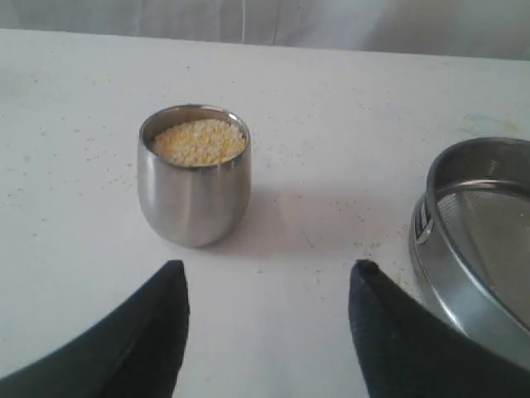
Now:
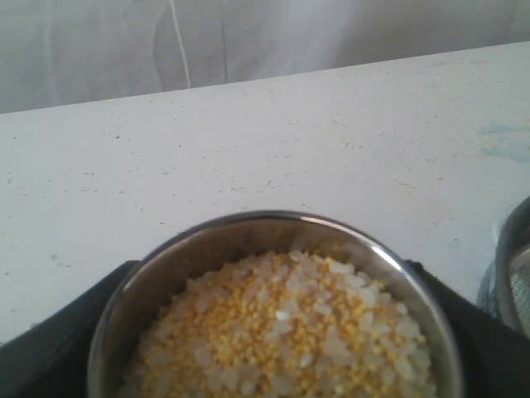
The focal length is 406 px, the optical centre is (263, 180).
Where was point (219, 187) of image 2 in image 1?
[258, 114]
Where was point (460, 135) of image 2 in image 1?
[448, 116]
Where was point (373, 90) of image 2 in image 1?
[391, 73]
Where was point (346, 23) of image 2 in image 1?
[382, 17]
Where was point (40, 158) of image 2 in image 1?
[129, 70]
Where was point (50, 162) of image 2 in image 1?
[136, 74]
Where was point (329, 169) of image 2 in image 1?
[342, 118]
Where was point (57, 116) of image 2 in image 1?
[141, 44]
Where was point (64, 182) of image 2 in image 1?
[146, 89]
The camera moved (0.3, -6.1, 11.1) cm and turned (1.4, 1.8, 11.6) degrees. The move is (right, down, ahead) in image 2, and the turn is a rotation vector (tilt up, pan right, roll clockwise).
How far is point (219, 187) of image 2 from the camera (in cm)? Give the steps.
Same point in image 1: (258, 114)
Lens distortion: small
Without the rotation = (258, 114) rotated by (-1.4, -1.8, -11.6) degrees = (233, 128)
Disparity in y = 128 - 187 = -59 px
Pixels from centre = 128 - 180 = -52 px
Depth = (focal length * move down - pixels from centre * move ahead) / disparity = (406 * (-6.1) - (-52) * 11.1) / (-59) = (-2476.6 - (-577.2)) / (-59) = -1899.4 / (-59) = 32.2 cm
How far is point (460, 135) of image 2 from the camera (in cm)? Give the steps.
Same point in image 1: (448, 116)
Lens distortion: small
Without the rotation = (448, 116) rotated by (-1.4, -1.8, -11.6) degrees = (417, 93)
Disparity in x = 417 - 460 = -43 px
Pixels from centre = 417 - 263 = 154 px
Depth = (focal length * move right - pixels from centre * move ahead) / disparity = (406 * 0.3 - 154 * 11.1) / (-43) = (121.8 - 1709.4) / (-43) = -1587.6 / (-43) = 36.9 cm
